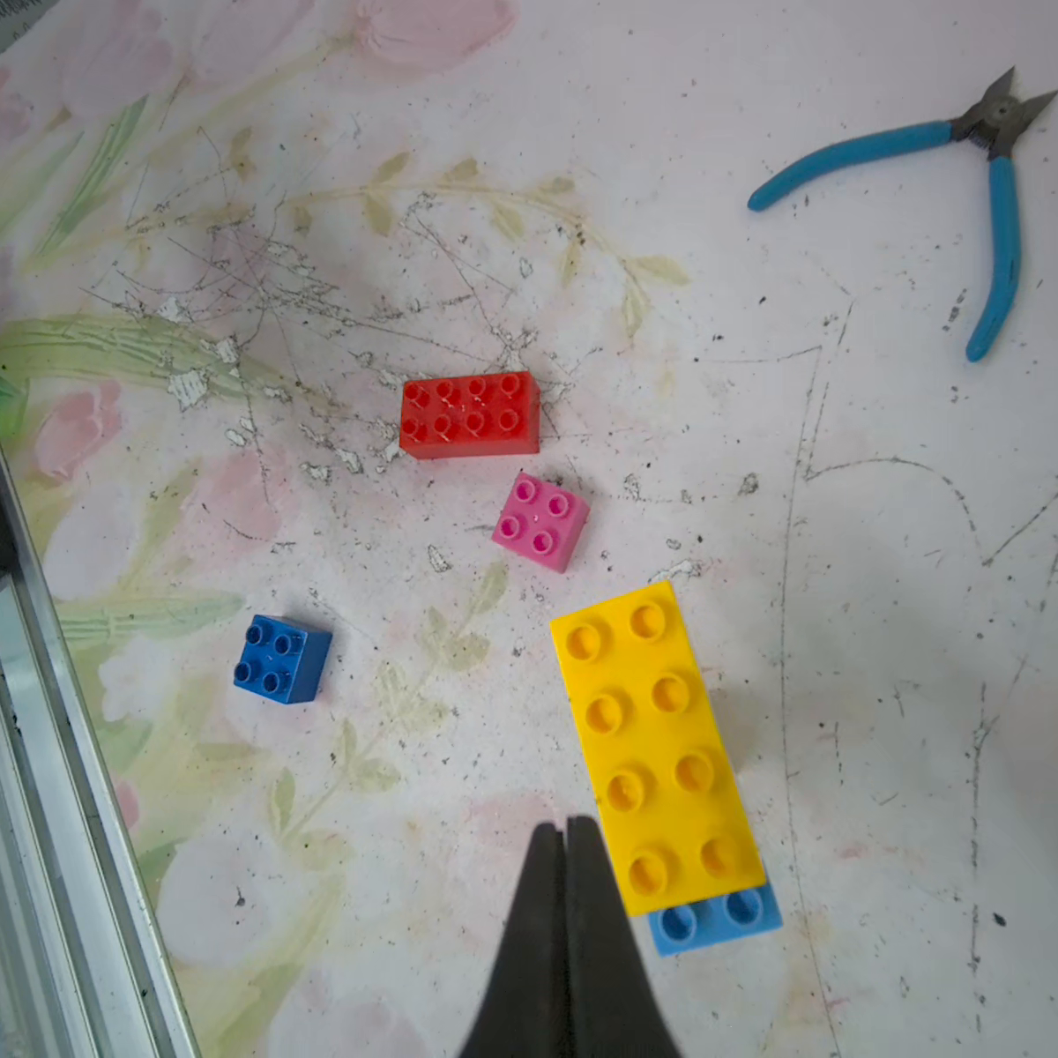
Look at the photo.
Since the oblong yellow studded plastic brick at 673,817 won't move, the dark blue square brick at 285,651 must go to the right in the image to meet it.
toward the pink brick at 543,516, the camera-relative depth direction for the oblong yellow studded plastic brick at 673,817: farther
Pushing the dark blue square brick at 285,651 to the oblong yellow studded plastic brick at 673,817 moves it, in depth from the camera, closer
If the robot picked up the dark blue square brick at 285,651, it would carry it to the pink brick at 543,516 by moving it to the right in the frame.
